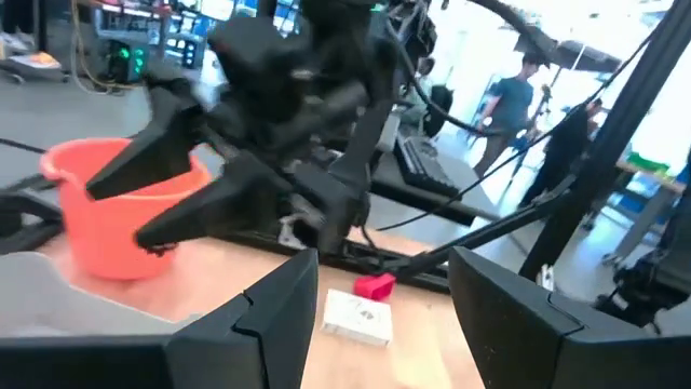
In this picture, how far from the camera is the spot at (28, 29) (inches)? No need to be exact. 126 in
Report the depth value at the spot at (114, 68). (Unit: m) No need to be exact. 3.64 m
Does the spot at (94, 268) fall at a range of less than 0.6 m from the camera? yes
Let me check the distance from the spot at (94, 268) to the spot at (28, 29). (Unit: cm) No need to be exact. 418 cm
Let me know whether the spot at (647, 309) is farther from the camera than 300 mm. yes
